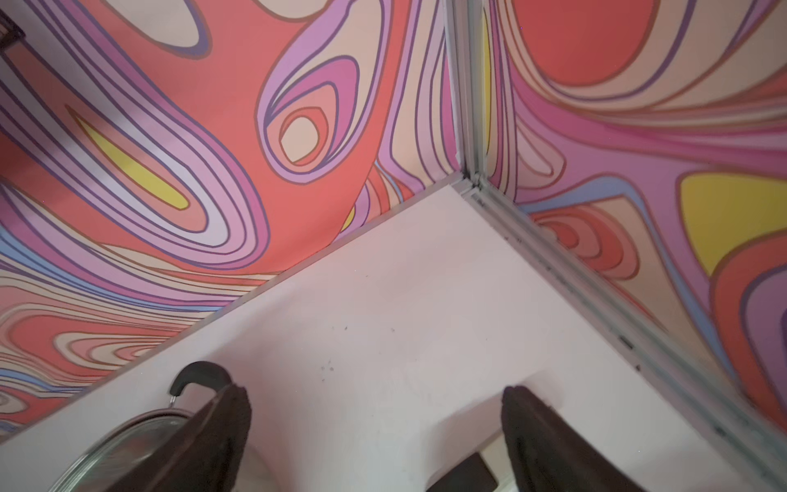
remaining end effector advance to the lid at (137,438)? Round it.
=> 11 centimetres in the pointing direction.
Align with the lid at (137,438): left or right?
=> Should be left.
